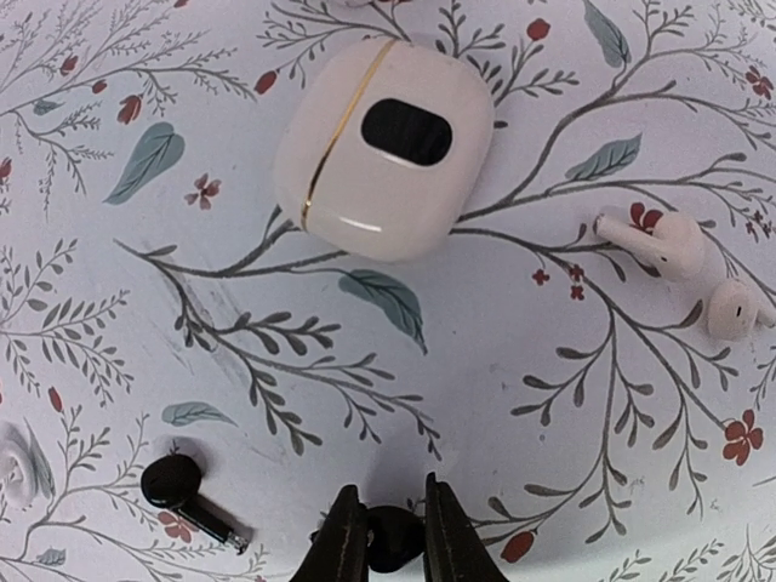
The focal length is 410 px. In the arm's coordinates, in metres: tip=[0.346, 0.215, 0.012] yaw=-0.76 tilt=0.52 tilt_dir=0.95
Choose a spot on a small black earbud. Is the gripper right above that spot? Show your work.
Small black earbud: pixel (391, 538)
Spot straight below the gripper: (397, 491)
Error right in the picture ≈ -0.001 m
Error up in the picture ≈ -0.009 m
Picture right, in the arm's axes = (cos(yaw), sin(yaw)) = (cos(-0.76), sin(-0.76)) = (0.725, -0.689)
Picture up, in the arm's axes = (-sin(yaw), cos(yaw)) = (0.689, 0.725)
Move = error right · picture right + error up · picture up = -0.001 · (0.725, -0.689) + (-0.009) · (0.689, 0.725) = (-0.007, -0.006) m
New position = tip + move = (0.346, 0.215) + (-0.007, -0.006) = (0.339, 0.209) m
Distance to move = √((-0.007)² + (-0.006)²) = 0.009 m
Lined up (within 0.02 m)? 0.009 < 0.02, so yes
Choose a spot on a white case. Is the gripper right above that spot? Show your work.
White case: pixel (386, 148)
Spot straight below the gripper: (397, 491)
Error right in the picture ≈ 0.001 m
Error up in the picture ≈ 0.080 m
Picture right, in the arm's axes = (cos(yaw), sin(yaw)) = (cos(-0.76), sin(-0.76)) = (0.725, -0.689)
Picture up, in the arm's axes = (-sin(yaw), cos(yaw)) = (0.689, 0.725)
Move = error right · picture right + error up · picture up = 0.001 · (0.725, -0.689) + 0.080 · (0.689, 0.725) = (0.056, 0.057) m
New position = tip + move = (0.346, 0.215) + (0.056, 0.057) = (0.402, 0.272) m
Distance to move = √(0.056² + 0.057²) = 0.080 m
Lined up (within 0.02 m)? 0.080 ≥ 0.02, so no
